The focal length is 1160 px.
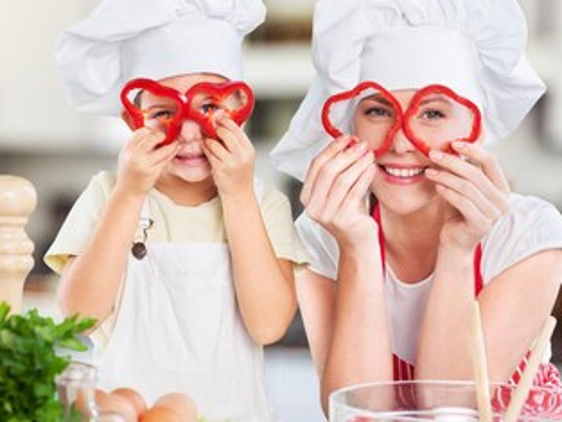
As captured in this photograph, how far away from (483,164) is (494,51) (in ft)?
0.43

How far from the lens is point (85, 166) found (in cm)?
396

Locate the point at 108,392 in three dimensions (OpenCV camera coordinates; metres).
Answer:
(-0.14, 0.15, 0.95)

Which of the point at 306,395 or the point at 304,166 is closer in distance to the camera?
the point at 304,166

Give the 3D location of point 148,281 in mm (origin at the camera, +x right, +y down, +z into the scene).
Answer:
(-122, 64, 1062)

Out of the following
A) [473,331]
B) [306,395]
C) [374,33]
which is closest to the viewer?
[473,331]

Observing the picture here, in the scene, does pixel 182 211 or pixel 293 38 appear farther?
pixel 293 38

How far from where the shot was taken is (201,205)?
1.07 metres

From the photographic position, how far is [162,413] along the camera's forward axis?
0.91 metres

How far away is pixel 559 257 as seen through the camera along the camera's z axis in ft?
3.43

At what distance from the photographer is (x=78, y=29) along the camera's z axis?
1036 mm

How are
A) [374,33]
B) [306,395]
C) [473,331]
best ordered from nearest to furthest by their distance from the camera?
[473,331] → [374,33] → [306,395]

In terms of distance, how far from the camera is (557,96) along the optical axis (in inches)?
129

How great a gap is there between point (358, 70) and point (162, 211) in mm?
222

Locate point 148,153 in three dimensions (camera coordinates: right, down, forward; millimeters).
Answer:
(-113, -49, 988)

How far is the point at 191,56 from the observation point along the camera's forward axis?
40.2 inches

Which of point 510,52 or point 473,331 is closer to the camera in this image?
point 473,331

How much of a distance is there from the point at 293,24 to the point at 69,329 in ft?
8.69

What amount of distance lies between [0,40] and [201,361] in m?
2.51

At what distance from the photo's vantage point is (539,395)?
982 millimetres

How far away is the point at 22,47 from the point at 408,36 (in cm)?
256

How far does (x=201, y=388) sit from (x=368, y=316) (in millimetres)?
172

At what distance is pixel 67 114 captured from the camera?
356 centimetres
